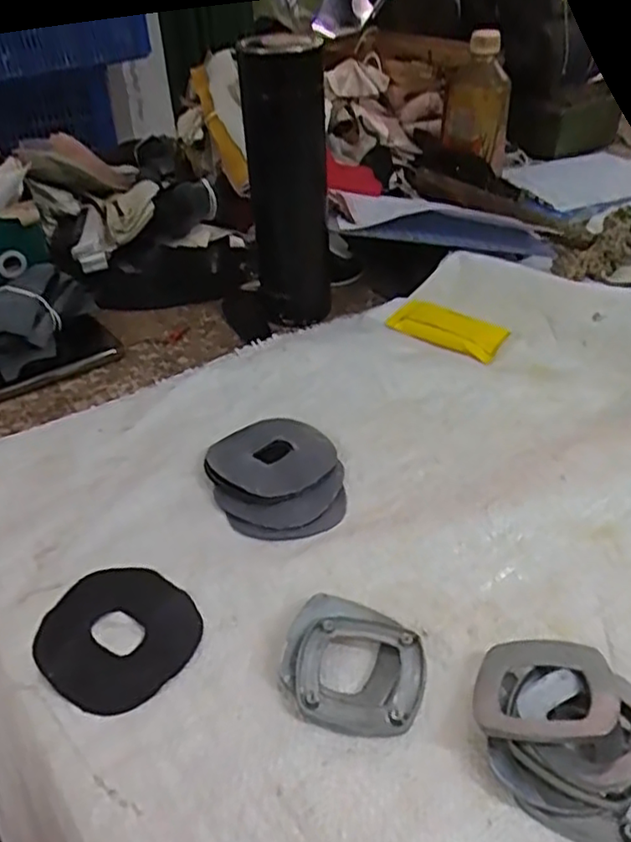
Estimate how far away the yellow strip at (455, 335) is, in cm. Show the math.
Edge pixels: (395, 311), (498, 348)
True size ≈ 9.6 cm
Size in pixels = √((498 - 395)² + (348 - 311)²) = 109 px
Focal length ≈ 670 px
Distance = focal length · true size / size in pixels = 670 · 9.6 / 109 = 59.0 cm
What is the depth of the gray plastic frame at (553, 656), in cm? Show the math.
Edge pixels: (473, 691), (620, 691)
True size ≈ 6.7 cm
Size in pixels = 620 - 473 = 147 px
Distance = focal length · true size / size in pixels = 670 · 6.7 / 147 = 30.5 cm
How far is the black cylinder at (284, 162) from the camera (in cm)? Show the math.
Edge pixels: (278, 33), (300, 326)
True size ≈ 25.4 cm
Size in pixels = √((300 - 278)² + (326 - 33)²) = 294 px
Distance = focal length · true size / size in pixels = 670 · 25.4 / 294 = 57.9 cm
